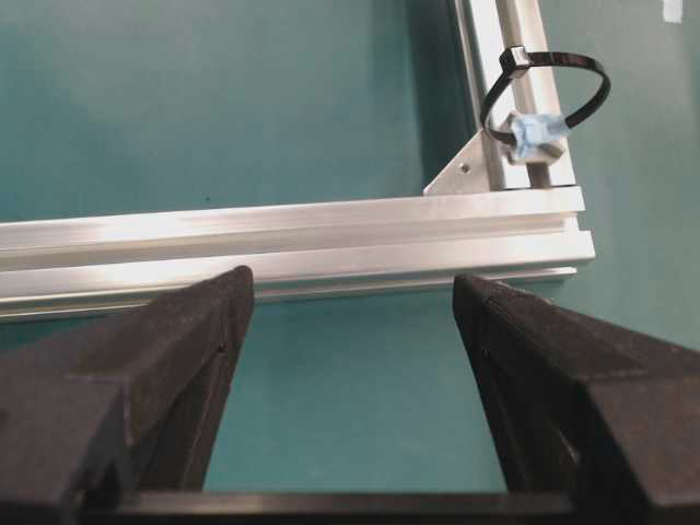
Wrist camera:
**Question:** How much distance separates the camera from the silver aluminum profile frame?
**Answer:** The depth is 9.7 in.

